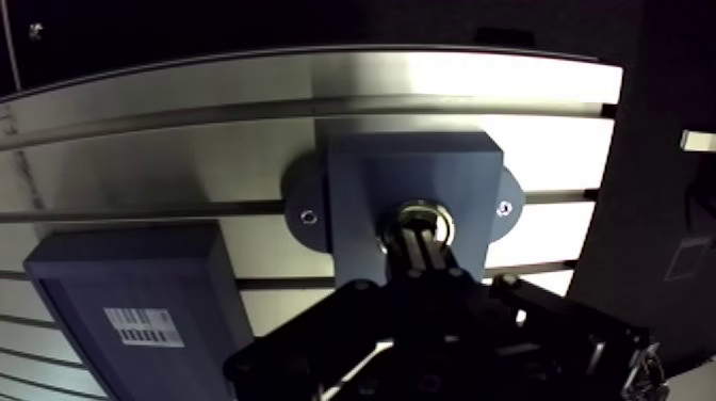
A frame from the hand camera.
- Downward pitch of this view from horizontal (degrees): 60°
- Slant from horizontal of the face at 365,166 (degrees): 4°
